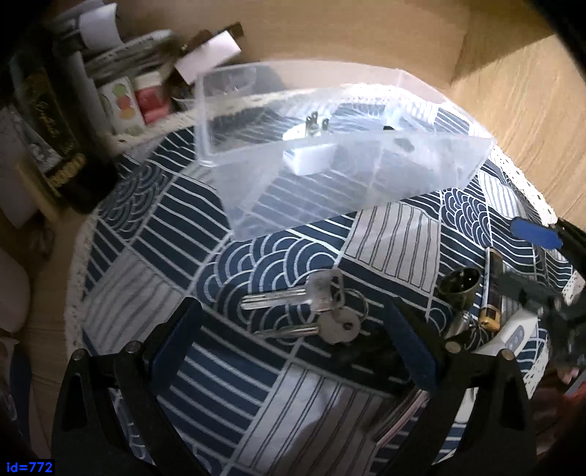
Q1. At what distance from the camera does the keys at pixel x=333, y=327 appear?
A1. 11.6 cm.

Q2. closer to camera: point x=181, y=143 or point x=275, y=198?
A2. Point x=275, y=198.

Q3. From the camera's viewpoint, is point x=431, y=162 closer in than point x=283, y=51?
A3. Yep.

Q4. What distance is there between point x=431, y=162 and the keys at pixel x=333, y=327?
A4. 13.3 cm.

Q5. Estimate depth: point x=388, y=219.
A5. 16.2 cm.

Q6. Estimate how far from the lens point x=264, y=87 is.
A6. 20.2 cm.

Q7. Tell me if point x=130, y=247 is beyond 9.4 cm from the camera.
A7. Yep.

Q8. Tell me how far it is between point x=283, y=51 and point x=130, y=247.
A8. 31.0 cm.

